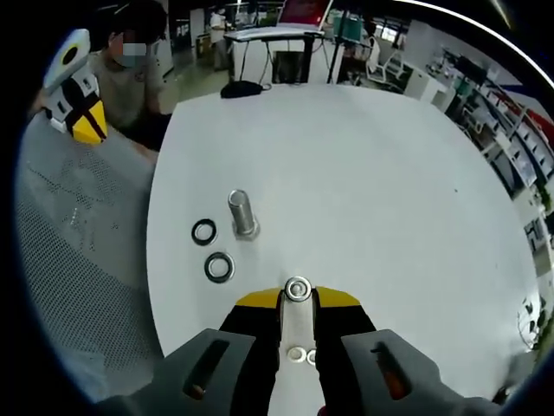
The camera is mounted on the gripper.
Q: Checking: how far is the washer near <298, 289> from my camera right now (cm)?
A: 12.6 centimetres.
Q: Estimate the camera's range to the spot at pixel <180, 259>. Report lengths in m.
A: 0.185 metres.
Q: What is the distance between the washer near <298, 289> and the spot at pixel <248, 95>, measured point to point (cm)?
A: 46.8 centimetres.
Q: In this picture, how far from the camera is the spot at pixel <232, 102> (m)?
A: 0.386 metres.
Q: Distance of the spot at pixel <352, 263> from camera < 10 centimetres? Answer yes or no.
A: No.
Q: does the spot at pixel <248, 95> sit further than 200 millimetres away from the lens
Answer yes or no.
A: Yes.
